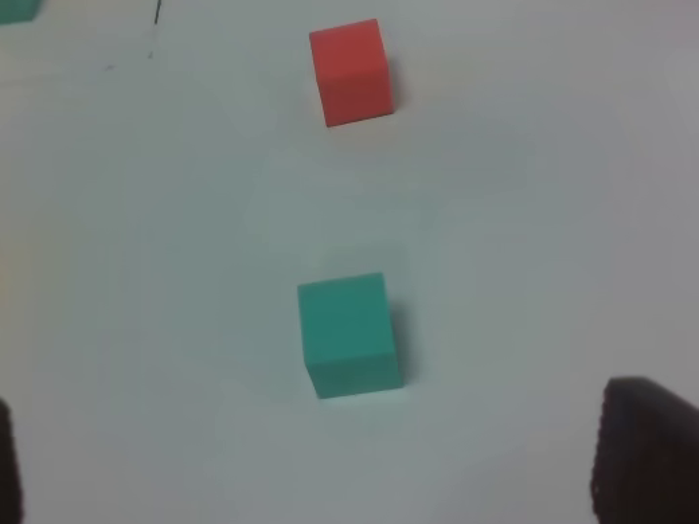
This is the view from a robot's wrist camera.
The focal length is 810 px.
Confirm or deny: the teal cube at (350, 335) is wider than 74 millimetres.
[A] Yes
[B] No
[B]

How far back from the lens is the teal cube at (350, 335)?
[A] 237 millimetres
[B] 515 millimetres
[C] 349 millimetres
[C]

